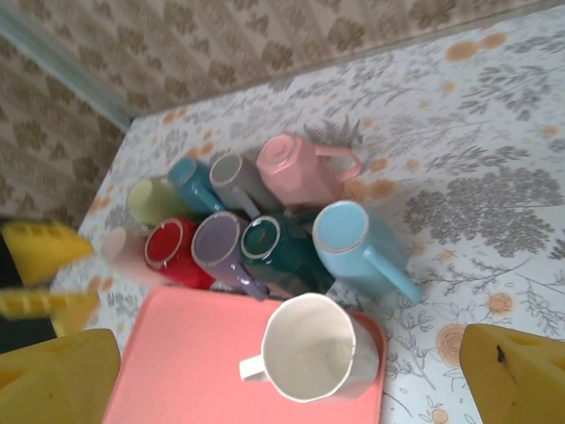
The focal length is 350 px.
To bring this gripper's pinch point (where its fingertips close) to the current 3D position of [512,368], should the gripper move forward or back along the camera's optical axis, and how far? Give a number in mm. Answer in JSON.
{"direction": "back", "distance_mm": 19}

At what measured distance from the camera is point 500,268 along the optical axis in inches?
13.37

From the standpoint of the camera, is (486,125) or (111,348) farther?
(486,125)

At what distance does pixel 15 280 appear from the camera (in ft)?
0.92

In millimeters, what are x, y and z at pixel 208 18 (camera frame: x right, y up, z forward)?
(-141, 356, 632)

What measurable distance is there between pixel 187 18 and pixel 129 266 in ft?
1.53

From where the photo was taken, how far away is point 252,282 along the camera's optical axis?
0.40m

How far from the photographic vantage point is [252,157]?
59.8 cm

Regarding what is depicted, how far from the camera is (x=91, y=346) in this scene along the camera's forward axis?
82 millimetres

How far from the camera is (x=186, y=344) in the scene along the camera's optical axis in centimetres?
47.2

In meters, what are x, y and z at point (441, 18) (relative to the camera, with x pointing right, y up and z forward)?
(0.248, 0.305, 0.540)

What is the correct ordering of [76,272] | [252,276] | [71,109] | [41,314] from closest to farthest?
1. [41,314]
2. [252,276]
3. [76,272]
4. [71,109]

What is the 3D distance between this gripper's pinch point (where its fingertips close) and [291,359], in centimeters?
23.9

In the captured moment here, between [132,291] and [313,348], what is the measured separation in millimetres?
374

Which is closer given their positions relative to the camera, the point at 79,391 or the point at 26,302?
the point at 79,391

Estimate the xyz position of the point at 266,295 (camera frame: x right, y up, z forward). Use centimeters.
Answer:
(-2.3, -10.0, 41.3)

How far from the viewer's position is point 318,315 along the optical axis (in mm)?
313

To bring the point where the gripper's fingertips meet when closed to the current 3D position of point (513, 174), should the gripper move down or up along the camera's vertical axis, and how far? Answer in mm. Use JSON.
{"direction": "up", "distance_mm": 77}

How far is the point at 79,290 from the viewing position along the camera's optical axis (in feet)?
2.15

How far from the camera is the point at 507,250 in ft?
1.13

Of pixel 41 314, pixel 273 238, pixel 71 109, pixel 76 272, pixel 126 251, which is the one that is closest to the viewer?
pixel 41 314

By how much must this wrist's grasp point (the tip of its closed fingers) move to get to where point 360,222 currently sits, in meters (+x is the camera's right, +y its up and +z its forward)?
(0.069, 0.026, 0.227)

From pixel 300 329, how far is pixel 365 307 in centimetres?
10.0

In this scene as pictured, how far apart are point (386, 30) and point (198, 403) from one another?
0.63m

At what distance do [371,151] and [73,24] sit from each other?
674 mm

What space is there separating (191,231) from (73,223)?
52.7 centimetres
